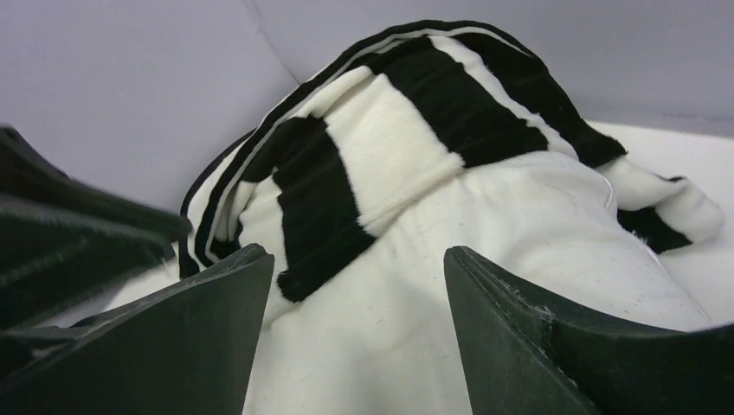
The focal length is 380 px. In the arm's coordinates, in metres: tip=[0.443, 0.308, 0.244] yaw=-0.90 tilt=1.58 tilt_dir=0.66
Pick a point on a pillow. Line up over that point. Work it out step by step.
Pillow: at (528, 216)
Spot straight below the gripper: (409, 313)
Error right in the image: about 0.070 m
Error up in the image: about 0.044 m
Image right, in the arm's axes = (cos(yaw), sin(yaw)) = (cos(-0.90), sin(-0.90)) = (0.622, -0.783)
Image up, in the arm's axes = (-sin(yaw), cos(yaw)) = (0.783, 0.622)
Move = error right * image right + error up * image up = 0.070 * (0.622, -0.783) + 0.044 * (0.783, 0.622) = (0.078, -0.027) m
Goal = tip + move = (0.443, 0.308) + (0.078, -0.027) = (0.521, 0.281) m
Distance to move = sqrt(0.078^2 + (-0.027)^2) = 0.083 m
Lined up already (within 0.02 m)? 0.083 >= 0.02, so no
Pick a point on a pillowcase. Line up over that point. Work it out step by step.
Pillowcase: at (389, 112)
Spot straight below the gripper: (409, 313)
Error right in the image: about 0.003 m
Error up in the image: about 0.151 m
Image right, in the arm's axes = (cos(yaw), sin(yaw)) = (cos(-0.90), sin(-0.90)) = (0.622, -0.783)
Image up, in the arm's axes = (-sin(yaw), cos(yaw)) = (0.783, 0.622)
Move = error right * image right + error up * image up = 0.003 * (0.622, -0.783) + 0.151 * (0.783, 0.622) = (0.120, 0.092) m
Goal = tip + move = (0.443, 0.308) + (0.120, 0.092) = (0.563, 0.400) m
Distance to move = sqrt(0.120^2 + 0.092^2) = 0.151 m
Lined up already (within 0.02 m)? 0.151 >= 0.02, so no
